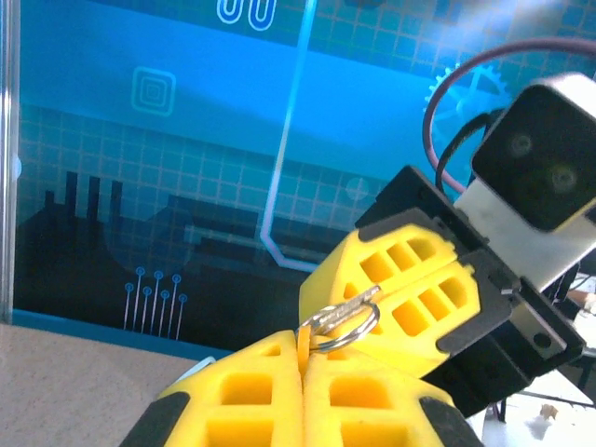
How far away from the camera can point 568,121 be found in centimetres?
11.3

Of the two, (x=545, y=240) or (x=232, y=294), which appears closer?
(x=545, y=240)

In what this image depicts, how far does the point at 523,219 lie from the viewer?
0.13 metres

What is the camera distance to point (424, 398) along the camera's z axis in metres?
0.06

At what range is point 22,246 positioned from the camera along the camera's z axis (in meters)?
0.71

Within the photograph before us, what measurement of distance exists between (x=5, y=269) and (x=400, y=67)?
0.83m

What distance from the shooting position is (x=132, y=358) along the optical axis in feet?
2.14

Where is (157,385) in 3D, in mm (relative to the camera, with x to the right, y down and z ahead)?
(-236, 273, 605)

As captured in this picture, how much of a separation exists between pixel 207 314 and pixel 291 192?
303 mm

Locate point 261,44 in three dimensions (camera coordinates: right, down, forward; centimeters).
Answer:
(-6.3, -30.5, 61.6)

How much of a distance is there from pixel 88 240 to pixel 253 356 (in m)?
0.74

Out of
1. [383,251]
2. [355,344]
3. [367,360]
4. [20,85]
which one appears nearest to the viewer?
[367,360]

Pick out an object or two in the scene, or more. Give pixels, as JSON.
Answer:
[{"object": "silver keyring", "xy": [361, 327]}]

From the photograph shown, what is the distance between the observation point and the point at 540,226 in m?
0.13

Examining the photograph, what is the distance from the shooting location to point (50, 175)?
2.205 feet

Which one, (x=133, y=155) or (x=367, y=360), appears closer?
(x=367, y=360)

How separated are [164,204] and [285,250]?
0.805ft

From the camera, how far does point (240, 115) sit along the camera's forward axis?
25.40 inches
